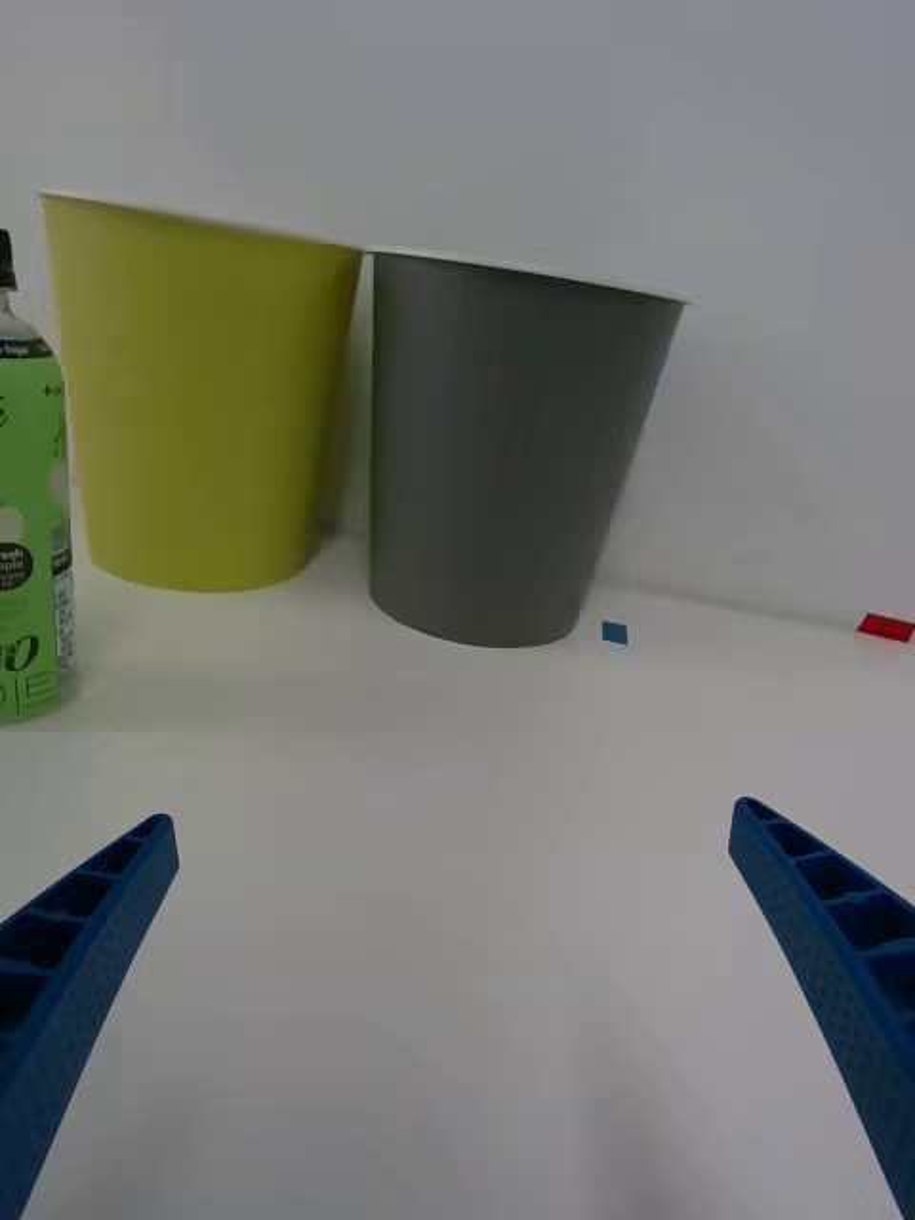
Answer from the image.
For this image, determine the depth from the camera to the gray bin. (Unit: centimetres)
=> 43.6
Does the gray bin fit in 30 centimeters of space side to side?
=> yes
